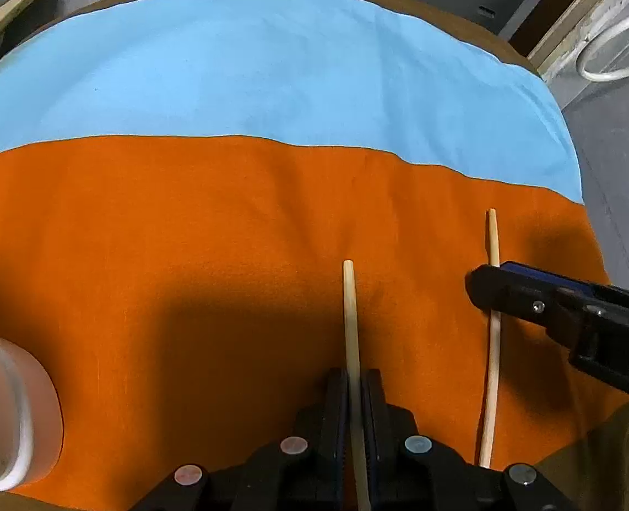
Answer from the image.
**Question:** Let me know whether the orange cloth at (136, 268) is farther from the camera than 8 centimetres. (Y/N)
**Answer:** Y.

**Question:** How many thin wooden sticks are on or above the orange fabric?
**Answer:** There are two thin wooden sticks.

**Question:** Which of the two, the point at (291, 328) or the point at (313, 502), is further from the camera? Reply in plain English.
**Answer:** Of the point at (291, 328) and the point at (313, 502), the camera is farther from the point at (291, 328).

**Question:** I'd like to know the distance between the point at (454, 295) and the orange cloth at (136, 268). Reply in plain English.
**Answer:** The real-world distance between the point at (454, 295) and the orange cloth at (136, 268) is approximately 13.0 centimetres.

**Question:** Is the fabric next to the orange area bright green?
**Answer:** No, the fabric next to the orange area is light blue.

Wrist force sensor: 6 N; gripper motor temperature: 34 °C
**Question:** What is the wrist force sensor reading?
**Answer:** 6 N

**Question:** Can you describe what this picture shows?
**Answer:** A black gripper is over an orange and light blue fabric surface with thin wooden sticks, another black tool at the right, and part of a pale rounded object at the left edge.

